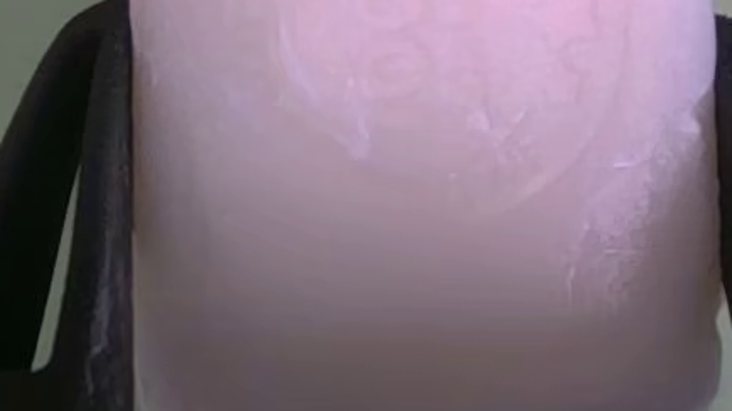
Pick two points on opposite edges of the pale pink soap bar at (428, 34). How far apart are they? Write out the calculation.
Physical size ~ 6.2 cm
Edge pixels: (135, 39), (713, 31)
Apparent size = sqrt((713 - 135)**2 + (39 - 31)**2) = 578 px
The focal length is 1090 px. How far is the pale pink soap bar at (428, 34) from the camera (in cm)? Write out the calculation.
Distance from the camera = focal length * physical size / apparent size = 1090 * 6.2 / 578 = 11.7 cm
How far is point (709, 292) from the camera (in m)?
0.116
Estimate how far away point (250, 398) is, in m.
0.115
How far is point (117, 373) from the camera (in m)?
0.095
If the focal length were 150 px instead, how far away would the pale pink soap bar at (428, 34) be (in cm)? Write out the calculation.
Distance from the camera = focal length * physical size / apparent size = 150 * 6.2 / 578 = 1.6 cm
